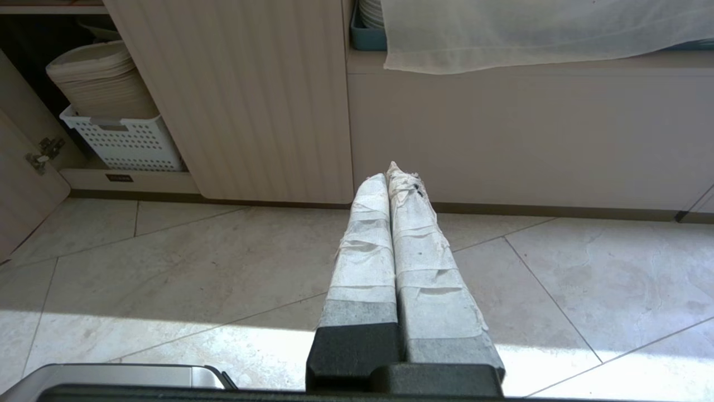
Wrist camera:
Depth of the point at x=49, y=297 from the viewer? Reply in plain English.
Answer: The estimated depth of the point at x=49, y=297 from the camera is 82.2 centimetres.
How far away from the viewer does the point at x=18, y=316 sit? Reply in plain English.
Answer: The depth of the point at x=18, y=316 is 79.2 centimetres.
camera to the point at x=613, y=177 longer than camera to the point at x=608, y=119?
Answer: Yes
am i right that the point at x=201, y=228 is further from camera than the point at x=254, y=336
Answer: Yes
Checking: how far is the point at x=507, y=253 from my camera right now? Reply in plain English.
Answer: The point at x=507, y=253 is at a depth of 85.1 centimetres.
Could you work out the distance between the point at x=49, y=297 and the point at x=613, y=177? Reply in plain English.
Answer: The 3D distance between the point at x=49, y=297 and the point at x=613, y=177 comes to 133.8 centimetres.
